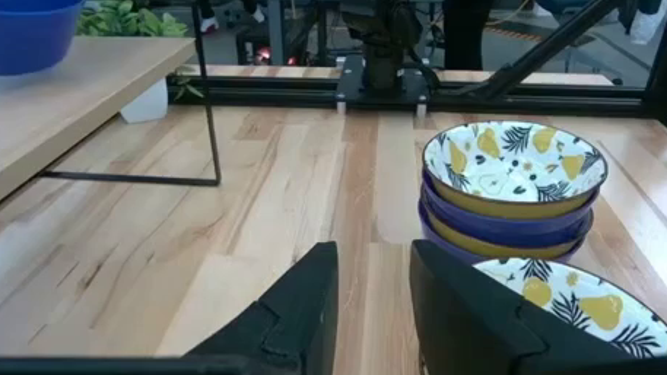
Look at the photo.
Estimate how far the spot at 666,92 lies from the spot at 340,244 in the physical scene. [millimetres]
I get 487 millimetres.

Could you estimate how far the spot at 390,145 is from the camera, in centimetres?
56.1 centimetres, roughly.

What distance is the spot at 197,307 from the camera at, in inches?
13.3 inches from the camera.

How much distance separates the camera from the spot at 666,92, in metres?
Maybe 0.590 metres.

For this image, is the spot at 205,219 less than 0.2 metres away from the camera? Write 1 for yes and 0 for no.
0

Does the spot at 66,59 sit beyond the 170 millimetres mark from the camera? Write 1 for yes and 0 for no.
1

